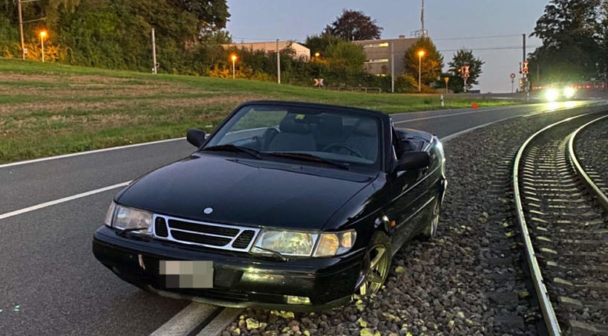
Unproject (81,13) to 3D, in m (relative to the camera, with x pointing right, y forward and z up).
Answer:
(-22.35, 57.82, 15.45)

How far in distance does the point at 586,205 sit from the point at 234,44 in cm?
7314

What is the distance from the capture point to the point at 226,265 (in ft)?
10.6

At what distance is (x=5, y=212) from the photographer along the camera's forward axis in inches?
240

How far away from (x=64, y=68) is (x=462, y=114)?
29.2 metres

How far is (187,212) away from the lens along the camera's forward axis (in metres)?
3.39

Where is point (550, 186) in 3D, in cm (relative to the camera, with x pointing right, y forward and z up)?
(380, 908, -29)

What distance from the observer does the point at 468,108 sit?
3654 centimetres

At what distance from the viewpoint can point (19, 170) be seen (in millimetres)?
8804

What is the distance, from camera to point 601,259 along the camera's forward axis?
17.5 ft

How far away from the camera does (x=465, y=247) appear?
18.6 ft

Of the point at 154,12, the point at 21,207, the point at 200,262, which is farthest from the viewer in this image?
the point at 154,12

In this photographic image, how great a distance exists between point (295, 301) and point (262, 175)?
97 centimetres

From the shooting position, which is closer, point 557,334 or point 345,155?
point 557,334

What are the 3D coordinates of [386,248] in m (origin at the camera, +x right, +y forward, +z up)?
(0.58, 4.11, -0.56)

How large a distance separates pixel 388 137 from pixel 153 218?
6.86 ft

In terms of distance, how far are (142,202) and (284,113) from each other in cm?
186

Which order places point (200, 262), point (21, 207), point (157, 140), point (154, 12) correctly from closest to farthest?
1. point (200, 262)
2. point (21, 207)
3. point (157, 140)
4. point (154, 12)

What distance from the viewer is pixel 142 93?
30126 millimetres

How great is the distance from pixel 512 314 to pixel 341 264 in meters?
1.48

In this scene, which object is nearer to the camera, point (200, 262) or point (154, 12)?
point (200, 262)

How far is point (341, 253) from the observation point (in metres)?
3.41
